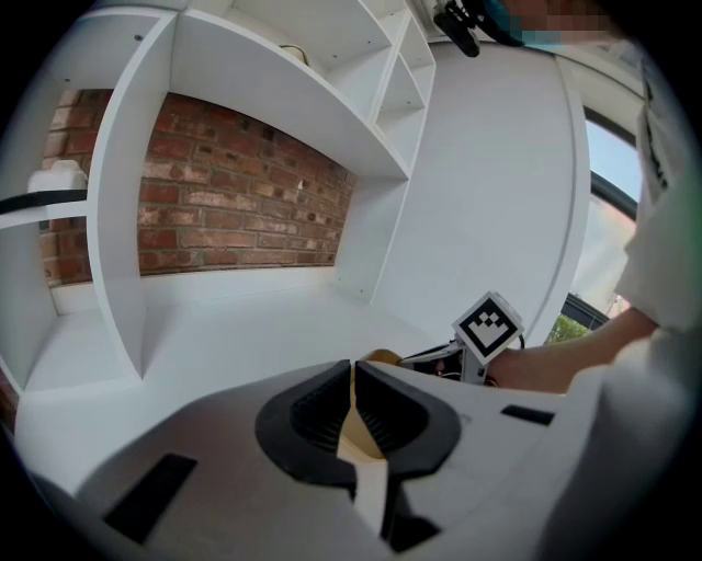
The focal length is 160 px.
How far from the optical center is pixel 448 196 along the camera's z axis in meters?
0.482

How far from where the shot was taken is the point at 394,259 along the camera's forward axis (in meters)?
0.617

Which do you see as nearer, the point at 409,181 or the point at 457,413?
the point at 457,413

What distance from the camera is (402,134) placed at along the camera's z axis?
49.9 centimetres

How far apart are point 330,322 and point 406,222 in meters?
0.440

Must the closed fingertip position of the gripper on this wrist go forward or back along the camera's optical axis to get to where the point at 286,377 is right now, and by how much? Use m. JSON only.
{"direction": "back", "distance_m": 0.037}

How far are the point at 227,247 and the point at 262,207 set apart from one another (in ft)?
0.572

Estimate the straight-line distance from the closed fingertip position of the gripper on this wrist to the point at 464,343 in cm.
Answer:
16.1

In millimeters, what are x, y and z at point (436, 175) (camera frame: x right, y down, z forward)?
(306, -372, 492)

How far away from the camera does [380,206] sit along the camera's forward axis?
0.611 m

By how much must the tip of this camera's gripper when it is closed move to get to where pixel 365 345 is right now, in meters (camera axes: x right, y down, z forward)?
(0.034, 0.120, 0.308)

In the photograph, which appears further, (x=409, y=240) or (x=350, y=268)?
(x=350, y=268)

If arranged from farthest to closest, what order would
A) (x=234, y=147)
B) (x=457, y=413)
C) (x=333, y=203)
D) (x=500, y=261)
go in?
(x=333, y=203) > (x=500, y=261) > (x=234, y=147) > (x=457, y=413)

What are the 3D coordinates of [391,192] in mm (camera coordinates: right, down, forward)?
(157, -336, 578)

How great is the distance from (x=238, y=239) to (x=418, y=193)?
2.105 feet

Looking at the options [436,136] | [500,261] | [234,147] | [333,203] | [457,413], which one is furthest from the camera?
[333,203]

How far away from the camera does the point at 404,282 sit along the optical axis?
60.4cm

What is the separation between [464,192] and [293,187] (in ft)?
1.974

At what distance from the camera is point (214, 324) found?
0.311 m

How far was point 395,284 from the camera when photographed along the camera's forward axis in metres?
0.624

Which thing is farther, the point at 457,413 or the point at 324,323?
the point at 324,323

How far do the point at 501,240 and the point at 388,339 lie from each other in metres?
0.478

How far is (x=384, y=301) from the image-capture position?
0.656 metres

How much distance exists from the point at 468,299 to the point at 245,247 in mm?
773

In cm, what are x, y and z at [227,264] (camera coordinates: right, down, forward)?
(-40.3, -5.2, 47.4)

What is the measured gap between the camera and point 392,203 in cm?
58.1

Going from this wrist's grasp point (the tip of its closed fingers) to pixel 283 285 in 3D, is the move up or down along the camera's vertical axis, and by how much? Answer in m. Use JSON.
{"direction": "up", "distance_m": 0.035}
